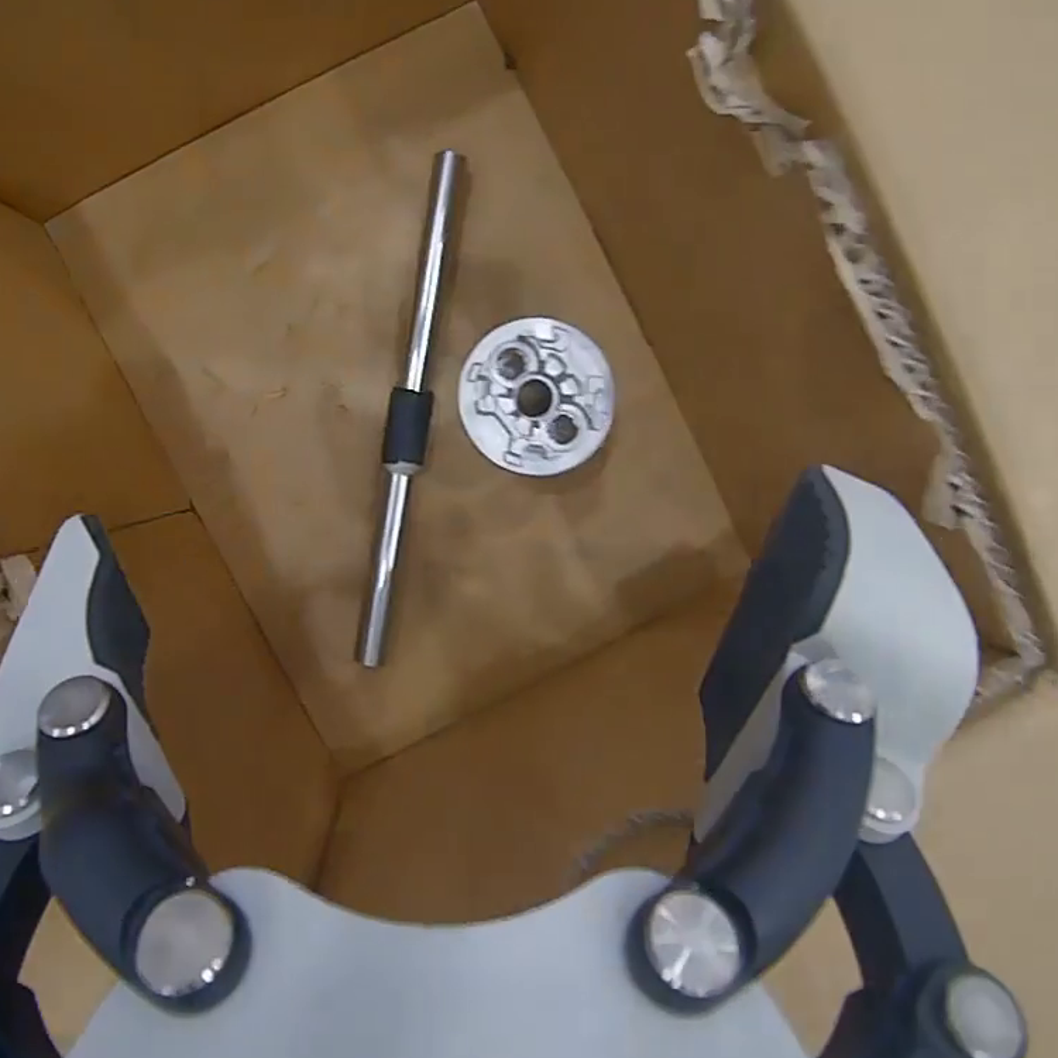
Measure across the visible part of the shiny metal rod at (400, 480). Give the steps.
True span ≈ 22.6 cm
Edges: (375, 666), (445, 150)
Span in pixels = √((445 - 375)² + (666 - 150)²) = 521 px
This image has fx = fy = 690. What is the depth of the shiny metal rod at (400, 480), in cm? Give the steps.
Distance = focal length × true span / span in pixels = 690 × 22.6 / 521 = 29.9 cm
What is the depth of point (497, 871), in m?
0.20
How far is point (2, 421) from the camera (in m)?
0.20
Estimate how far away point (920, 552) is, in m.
0.08
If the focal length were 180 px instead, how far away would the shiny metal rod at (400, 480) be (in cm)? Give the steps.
Distance = focal length × true span / span in pixels = 180 × 22.6 / 521 = 7.8 cm
